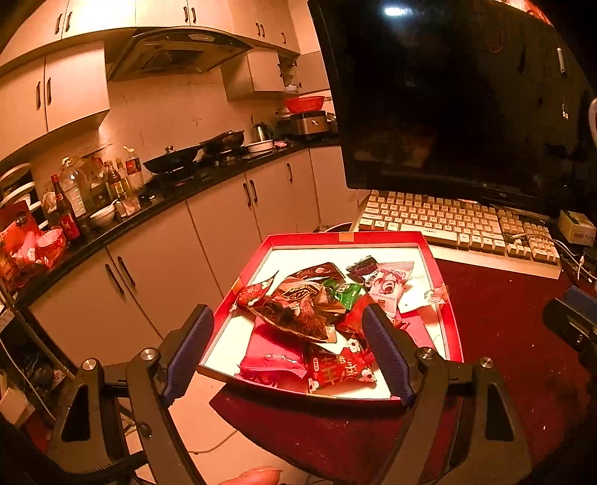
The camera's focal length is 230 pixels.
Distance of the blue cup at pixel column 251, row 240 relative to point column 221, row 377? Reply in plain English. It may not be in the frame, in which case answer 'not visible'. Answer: not visible
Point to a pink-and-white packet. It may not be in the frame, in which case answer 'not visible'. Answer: column 388, row 287
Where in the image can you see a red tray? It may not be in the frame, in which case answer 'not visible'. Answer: column 434, row 268
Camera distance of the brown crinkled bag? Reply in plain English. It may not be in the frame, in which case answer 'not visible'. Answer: Measured from the camera, the brown crinkled bag is 19.2 cm away.
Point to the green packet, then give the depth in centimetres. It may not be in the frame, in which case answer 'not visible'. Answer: column 344, row 291, 25.5 cm
